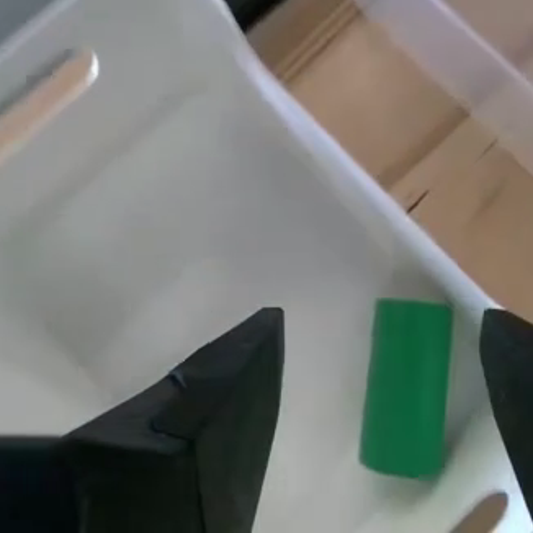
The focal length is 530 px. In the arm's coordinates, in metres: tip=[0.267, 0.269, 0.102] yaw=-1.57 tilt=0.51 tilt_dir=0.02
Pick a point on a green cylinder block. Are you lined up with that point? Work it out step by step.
Green cylinder block: at (406, 386)
Going straight down, the gripper lands at: (374, 334)
Error right in the image ≈ 0.012 m
Error up in the image ≈ -0.020 m
Image right, in the arm's axes = (cos(yaw), sin(yaw)) = (cos(-1.57), sin(-1.57)) = (0.001, -1.000)
Image up, in the arm's axes = (-sin(yaw), cos(yaw)) = (1.000, 0.001)
Move = error right × image right + error up × image up = 0.012 × (0.001, -1.000) + (-0.020) × (1.000, 0.001) = (-0.020, -0.012) m
New position = tip + move = (0.267, 0.269) + (-0.020, -0.012) = (0.247, 0.257) m
Distance to move = √((-0.020)² + (-0.012)²) = 0.023 m
Lined up (within 0.02 m)? 0.023 ≥ 0.02, so no
